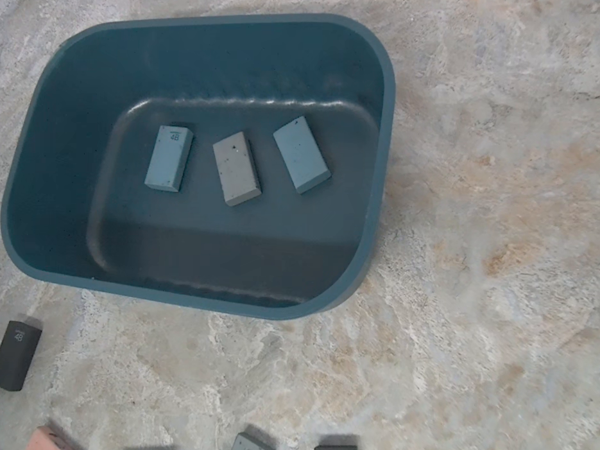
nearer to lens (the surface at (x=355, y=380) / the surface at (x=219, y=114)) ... The surface at (x=355, y=380).
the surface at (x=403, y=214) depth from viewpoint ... 27.6 centimeters.
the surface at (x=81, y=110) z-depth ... 34.0 centimeters.
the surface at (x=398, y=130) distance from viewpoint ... 29.4 centimeters.
